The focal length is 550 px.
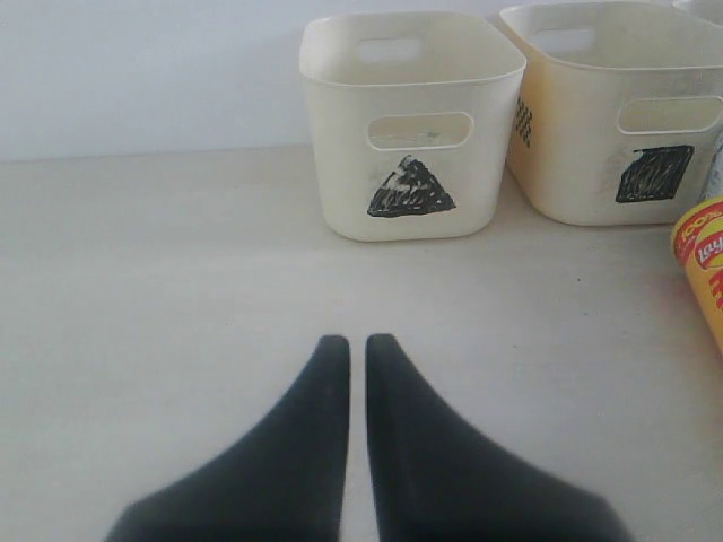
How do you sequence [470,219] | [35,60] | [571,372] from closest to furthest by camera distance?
[571,372] < [470,219] < [35,60]

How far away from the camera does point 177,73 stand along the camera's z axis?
0.63 metres

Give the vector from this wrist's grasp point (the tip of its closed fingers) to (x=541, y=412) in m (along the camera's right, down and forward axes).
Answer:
(0.108, 0.069, 0.216)

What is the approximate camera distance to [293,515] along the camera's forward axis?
0.05m

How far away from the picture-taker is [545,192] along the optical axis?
0.50m

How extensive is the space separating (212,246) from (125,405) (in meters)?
0.18

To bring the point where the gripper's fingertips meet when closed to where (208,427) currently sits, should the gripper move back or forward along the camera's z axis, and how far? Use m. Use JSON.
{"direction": "forward", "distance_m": 0.216}

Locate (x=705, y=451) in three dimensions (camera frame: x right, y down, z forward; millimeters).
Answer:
(192, 114, 311)

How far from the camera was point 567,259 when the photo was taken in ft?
1.52

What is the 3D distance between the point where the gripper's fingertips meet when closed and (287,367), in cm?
26.2

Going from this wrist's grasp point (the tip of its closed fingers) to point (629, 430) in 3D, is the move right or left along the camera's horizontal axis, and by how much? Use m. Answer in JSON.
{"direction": "right", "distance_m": 0.154}

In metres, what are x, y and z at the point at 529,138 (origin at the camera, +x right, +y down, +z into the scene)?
(0.152, -0.095, 0.497)

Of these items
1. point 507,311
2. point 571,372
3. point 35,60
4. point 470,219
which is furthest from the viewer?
point 35,60

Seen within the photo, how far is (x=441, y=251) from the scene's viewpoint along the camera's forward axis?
1.571ft

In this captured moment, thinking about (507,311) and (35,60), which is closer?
(507,311)

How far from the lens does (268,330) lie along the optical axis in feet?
1.32

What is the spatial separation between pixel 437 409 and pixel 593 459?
0.27 metres

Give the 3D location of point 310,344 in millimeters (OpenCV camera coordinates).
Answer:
(-34, 70, 390)

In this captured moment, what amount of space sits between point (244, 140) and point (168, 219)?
18.1 centimetres

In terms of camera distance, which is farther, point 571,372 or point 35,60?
point 35,60

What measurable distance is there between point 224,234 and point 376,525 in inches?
12.30

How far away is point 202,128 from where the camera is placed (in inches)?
26.49

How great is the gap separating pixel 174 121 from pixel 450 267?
39.6 cm

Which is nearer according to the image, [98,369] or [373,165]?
[98,369]

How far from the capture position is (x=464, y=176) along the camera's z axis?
446 millimetres

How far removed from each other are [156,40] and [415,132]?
30.4cm

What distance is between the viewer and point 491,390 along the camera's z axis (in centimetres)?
35.1
